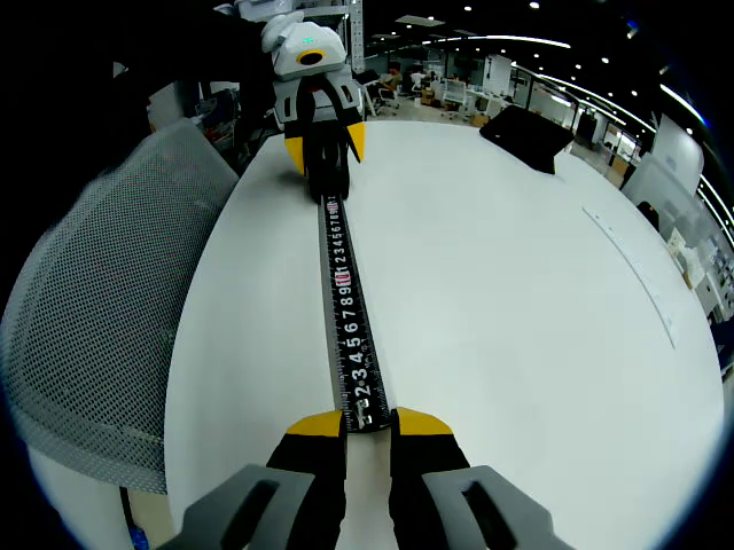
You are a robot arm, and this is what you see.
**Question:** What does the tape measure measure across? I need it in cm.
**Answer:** 2.8 centimeters

